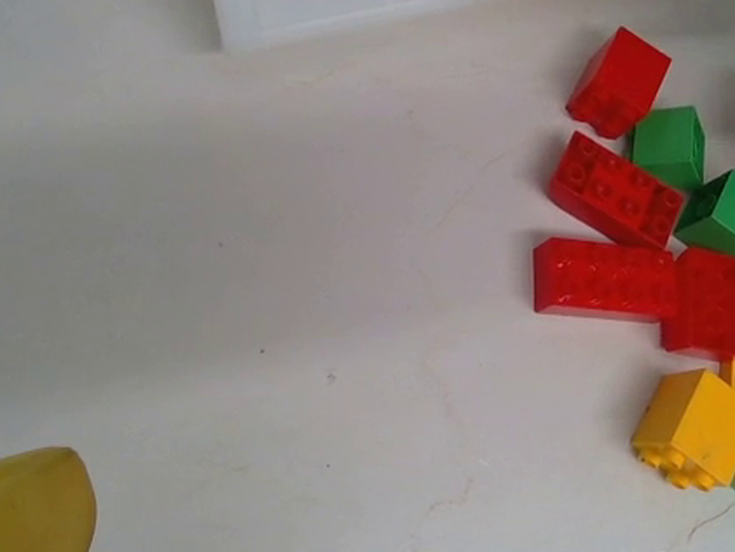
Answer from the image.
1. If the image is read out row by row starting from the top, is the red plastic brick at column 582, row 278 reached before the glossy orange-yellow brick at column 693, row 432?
yes
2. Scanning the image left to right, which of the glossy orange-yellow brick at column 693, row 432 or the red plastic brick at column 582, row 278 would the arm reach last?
the glossy orange-yellow brick
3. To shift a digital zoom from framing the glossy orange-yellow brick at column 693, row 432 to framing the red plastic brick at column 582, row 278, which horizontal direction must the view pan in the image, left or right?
left
